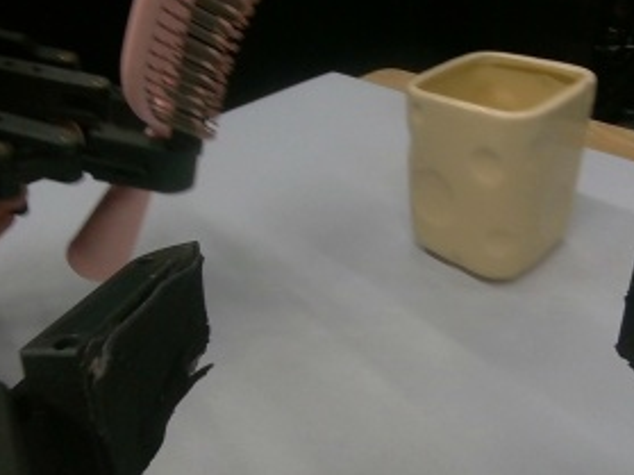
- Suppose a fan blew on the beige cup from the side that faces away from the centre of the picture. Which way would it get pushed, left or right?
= left
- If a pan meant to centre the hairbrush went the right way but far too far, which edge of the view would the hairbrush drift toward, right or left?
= right
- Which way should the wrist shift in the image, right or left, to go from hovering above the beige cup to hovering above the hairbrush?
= left
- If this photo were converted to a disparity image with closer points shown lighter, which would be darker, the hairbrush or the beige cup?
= the beige cup
